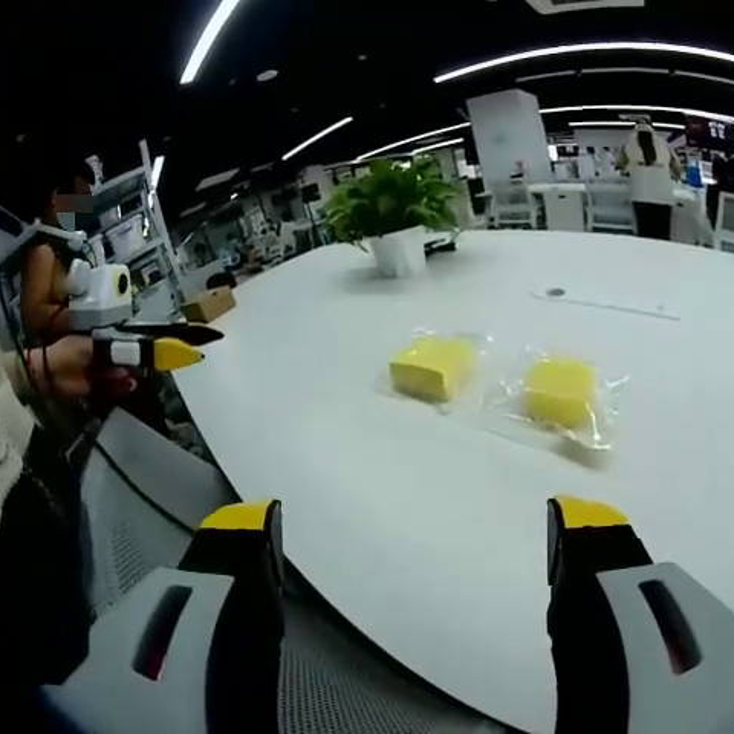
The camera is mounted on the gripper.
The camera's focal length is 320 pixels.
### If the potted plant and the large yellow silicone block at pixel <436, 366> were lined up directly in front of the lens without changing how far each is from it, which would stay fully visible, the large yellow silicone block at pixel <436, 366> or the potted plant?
The large yellow silicone block

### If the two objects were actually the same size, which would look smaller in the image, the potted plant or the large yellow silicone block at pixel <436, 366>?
The potted plant

